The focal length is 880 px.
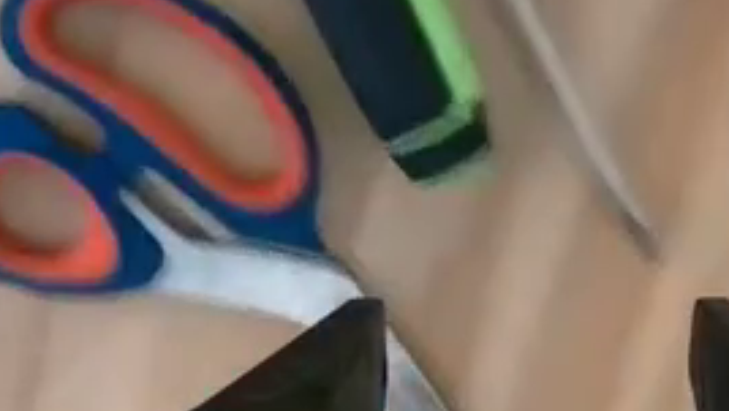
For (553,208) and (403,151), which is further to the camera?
(553,208)

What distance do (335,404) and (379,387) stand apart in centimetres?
1.8

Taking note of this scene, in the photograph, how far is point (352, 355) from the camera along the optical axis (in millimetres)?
87

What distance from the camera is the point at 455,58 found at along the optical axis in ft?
0.657

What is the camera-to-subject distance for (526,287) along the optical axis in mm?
247

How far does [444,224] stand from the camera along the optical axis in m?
0.238

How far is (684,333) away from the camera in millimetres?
259

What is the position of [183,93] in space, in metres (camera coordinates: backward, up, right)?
(-0.218, 0.027, -0.043)

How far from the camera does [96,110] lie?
0.208 metres

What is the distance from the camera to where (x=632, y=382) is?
26.0 cm

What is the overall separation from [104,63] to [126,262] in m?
0.047

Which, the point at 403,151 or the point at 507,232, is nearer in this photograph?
the point at 403,151

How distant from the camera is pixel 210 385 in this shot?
0.237 m

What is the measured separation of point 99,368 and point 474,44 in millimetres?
126

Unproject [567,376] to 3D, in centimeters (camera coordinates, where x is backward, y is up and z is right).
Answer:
(-25.6, -5.1, 6.0)

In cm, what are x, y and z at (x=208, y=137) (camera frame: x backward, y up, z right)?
(-22.1, 1.7, -3.7)

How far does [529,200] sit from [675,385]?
0.259ft

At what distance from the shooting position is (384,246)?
0.237 metres

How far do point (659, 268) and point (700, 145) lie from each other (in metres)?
0.038

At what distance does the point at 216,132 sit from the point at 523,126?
0.080 m
